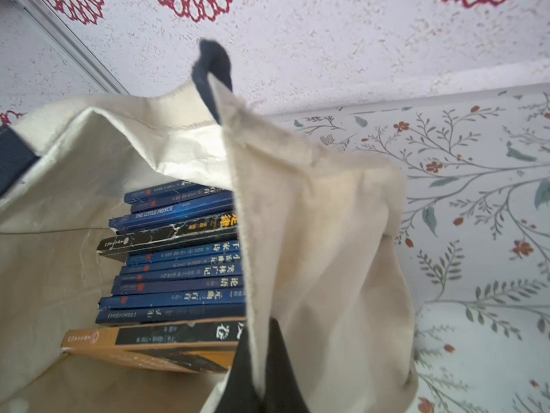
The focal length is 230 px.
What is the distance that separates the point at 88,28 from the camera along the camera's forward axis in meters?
0.45

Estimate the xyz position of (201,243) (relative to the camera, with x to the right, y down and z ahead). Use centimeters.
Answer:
(-5.6, 2.6, 17.2)

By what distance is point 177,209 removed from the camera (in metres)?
0.18

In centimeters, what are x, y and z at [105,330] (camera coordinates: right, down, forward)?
(-12.3, 8.4, 16.1)

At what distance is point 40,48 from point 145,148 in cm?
60.6

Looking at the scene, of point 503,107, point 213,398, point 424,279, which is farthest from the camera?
point 503,107

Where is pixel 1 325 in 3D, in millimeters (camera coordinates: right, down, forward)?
(-201, 81, 159)

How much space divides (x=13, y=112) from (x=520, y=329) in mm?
810

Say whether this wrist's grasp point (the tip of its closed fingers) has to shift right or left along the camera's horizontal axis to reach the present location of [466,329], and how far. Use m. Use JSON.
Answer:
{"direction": "right", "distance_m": 0.166}

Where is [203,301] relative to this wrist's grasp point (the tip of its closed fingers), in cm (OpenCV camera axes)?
(-4.1, 0.8, 5.2)

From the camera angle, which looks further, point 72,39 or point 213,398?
point 72,39

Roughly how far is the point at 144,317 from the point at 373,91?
415mm

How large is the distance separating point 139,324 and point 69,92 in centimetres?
60.9

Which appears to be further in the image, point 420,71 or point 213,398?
point 420,71

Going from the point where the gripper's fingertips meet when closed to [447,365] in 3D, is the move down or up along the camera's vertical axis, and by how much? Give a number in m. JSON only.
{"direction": "down", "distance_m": 0.072}

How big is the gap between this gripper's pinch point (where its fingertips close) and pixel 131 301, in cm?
13.1

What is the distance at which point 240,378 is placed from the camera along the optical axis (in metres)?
0.07

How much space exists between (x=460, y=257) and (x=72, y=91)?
776 mm

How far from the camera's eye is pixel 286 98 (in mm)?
454

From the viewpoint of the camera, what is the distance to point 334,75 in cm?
39.0

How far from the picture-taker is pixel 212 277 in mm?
154

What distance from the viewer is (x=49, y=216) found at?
0.565ft

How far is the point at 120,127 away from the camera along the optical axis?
127mm

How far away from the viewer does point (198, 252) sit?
169 millimetres

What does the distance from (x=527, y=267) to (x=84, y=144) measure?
0.35 m

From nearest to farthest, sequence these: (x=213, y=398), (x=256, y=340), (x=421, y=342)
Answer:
(x=256, y=340), (x=213, y=398), (x=421, y=342)

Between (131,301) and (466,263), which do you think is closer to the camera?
(131,301)
